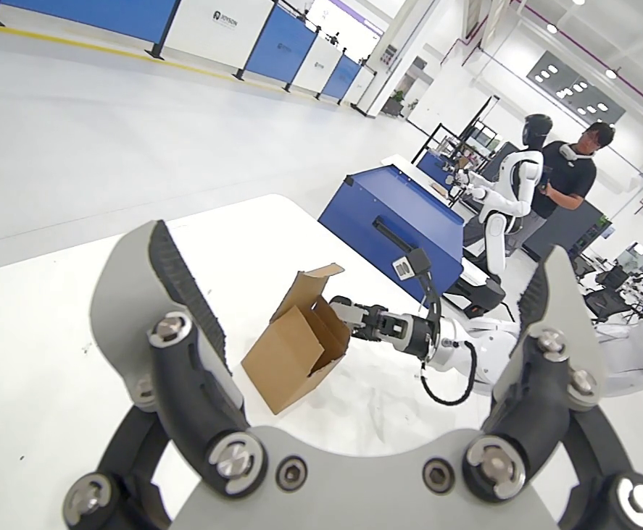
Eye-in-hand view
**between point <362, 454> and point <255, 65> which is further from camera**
Point <255, 65>.

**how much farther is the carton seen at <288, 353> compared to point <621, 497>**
36cm.

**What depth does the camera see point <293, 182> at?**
289cm.

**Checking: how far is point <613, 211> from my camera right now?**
567cm.

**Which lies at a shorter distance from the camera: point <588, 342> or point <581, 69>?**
Point <588, 342>.

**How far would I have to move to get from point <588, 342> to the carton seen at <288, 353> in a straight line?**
37cm.

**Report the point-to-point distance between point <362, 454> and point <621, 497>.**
45cm.

